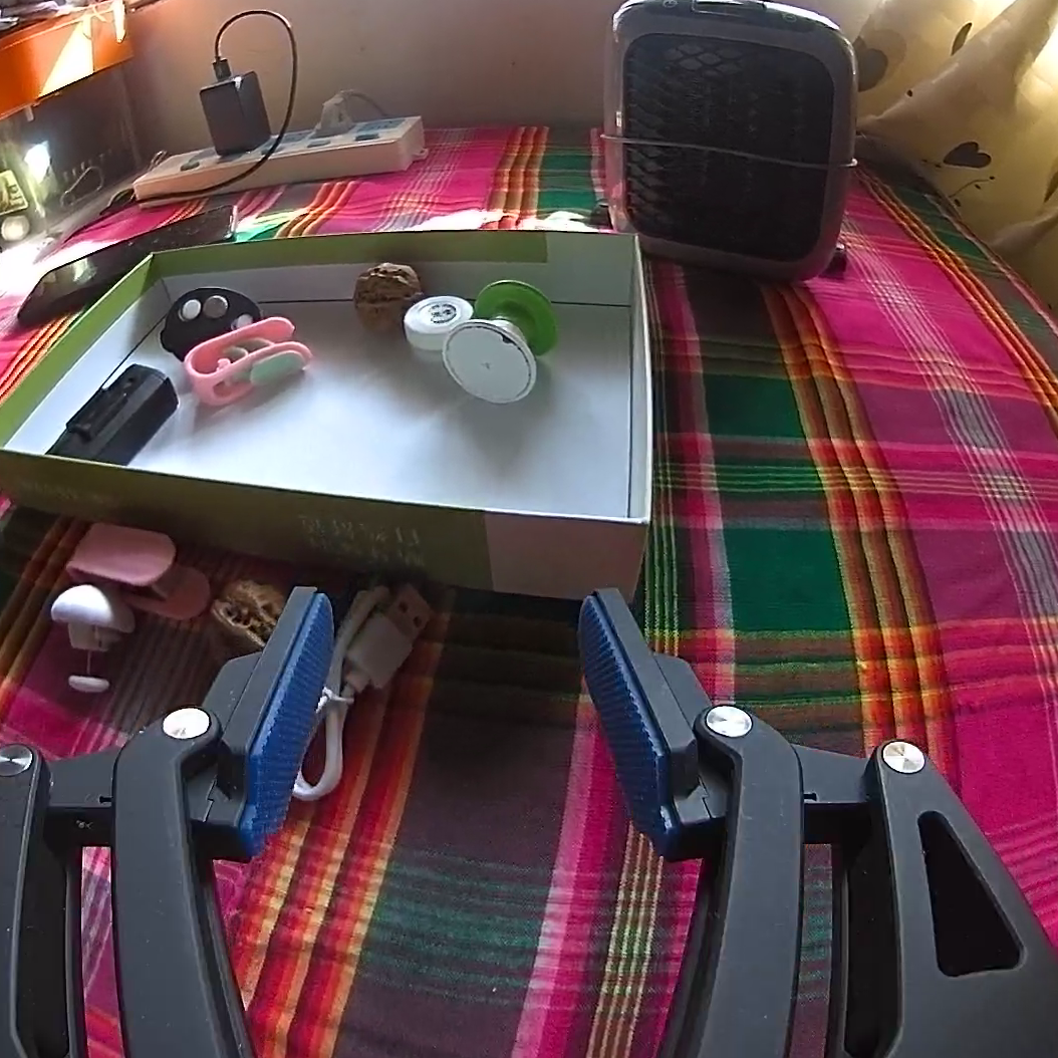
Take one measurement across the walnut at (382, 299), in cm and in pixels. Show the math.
Real span ≈ 3.0 cm
Opposite edges: (365, 326), (404, 265)
Span in pixels = √((404 - 365)² + (326 - 265)²) = 72 px
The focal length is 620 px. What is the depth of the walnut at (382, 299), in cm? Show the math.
Distance = focal length × real span / span in pixels = 620 × 3.0 / 72 = 25.8 cm
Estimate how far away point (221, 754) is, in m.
0.07
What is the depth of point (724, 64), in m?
0.20
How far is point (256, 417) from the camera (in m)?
0.23
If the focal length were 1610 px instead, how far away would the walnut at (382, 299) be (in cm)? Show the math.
Distance = focal length × real span / span in pixels = 1610 × 3.0 / 72 = 67.1 cm
